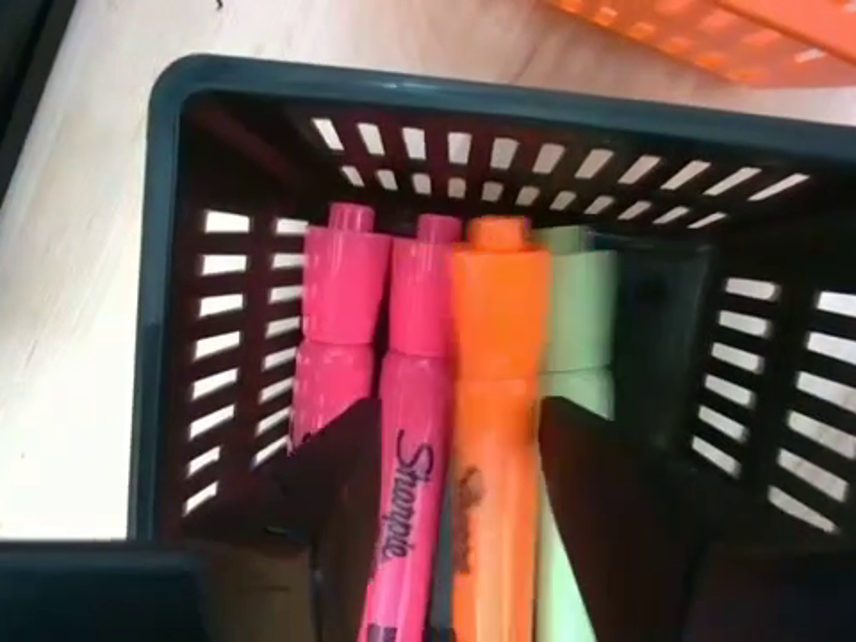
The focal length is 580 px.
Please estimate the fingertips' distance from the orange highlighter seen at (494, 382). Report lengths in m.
~0.014 metres
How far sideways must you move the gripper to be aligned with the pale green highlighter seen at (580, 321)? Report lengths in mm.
Right: 20 millimetres
